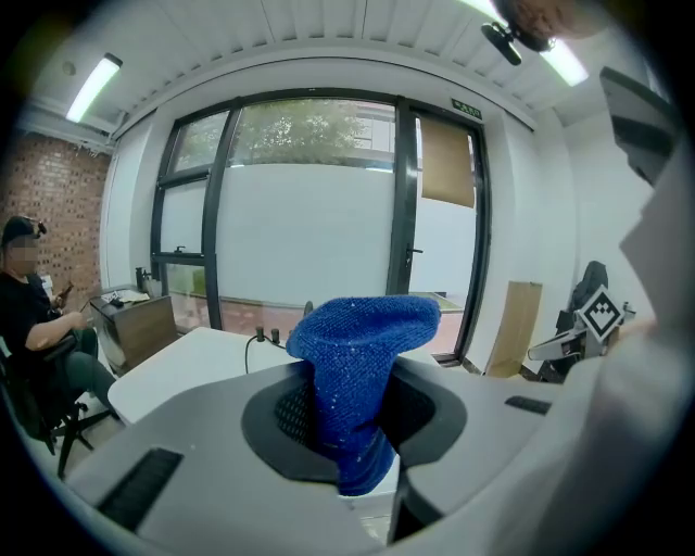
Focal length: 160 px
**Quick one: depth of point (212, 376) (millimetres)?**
The camera is 708 mm from point (212, 376).

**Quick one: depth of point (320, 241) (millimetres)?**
The camera is 1240 mm from point (320, 241).

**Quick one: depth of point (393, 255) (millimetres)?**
The camera is 1249 mm from point (393, 255).

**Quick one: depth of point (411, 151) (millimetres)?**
The camera is 1104 mm from point (411, 151).

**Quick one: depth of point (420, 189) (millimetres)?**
The camera is 1182 mm from point (420, 189).

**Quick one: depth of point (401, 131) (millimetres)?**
The camera is 1067 mm from point (401, 131).

